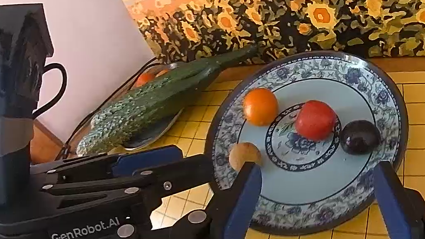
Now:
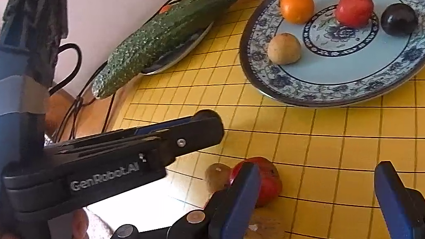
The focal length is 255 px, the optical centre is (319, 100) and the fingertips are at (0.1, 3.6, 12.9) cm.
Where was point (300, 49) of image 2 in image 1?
[261, 158]
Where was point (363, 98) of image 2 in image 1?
[313, 229]
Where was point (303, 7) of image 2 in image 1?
[265, 111]
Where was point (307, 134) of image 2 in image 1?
out of view
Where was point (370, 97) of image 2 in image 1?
[319, 229]
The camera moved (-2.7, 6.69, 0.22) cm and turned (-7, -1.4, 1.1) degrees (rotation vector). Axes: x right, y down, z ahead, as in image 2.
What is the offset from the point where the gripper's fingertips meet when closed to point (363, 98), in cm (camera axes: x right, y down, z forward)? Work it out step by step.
In image 1: (313, 229)
Lens distortion: too large to triangulate
Depth ≈ 15.7 cm
Right of the camera = (x - centre x) * depth / focal length = (363 - 319) * 15.7 / 255 = 2.7 cm
Down from the camera = (y - centre y) * depth / focal length = (98 - 100) * 15.7 / 255 = -0.1 cm
From the fingertips = (right, down, depth) - fingertips = (2.7, -0.1, 15.7) - (0.1, 3.6, 12.9) = (2.6, -3.7, 2.8) cm
Between the fingers? no
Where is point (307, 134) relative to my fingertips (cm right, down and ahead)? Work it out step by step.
In image 1: out of view, so can't triangulate
Depth ≈ 17.6 cm
Right of the camera = (x - centre x) * depth / focal length = (307 - 319) * 17.6 / 255 = -0.8 cm
Down from the camera = (y - centre y) * depth / focal length = (134 - 100) * 17.6 / 255 = 2.3 cm
From the fingertips = (right, down, depth) - fingertips = (-0.8, 2.3, 17.6) - (0.1, 3.6, 12.9) = (-0.9, -1.3, 4.7) cm
Between the fingers? no
